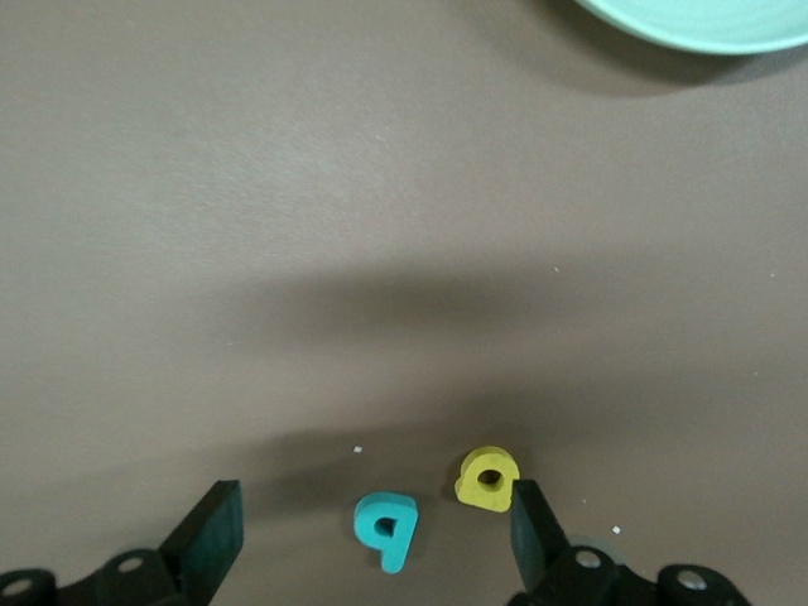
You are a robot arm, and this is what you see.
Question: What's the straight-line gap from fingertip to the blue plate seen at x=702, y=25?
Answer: 21.2cm

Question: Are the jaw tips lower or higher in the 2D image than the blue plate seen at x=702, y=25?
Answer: lower

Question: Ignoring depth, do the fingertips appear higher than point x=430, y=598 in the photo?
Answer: yes

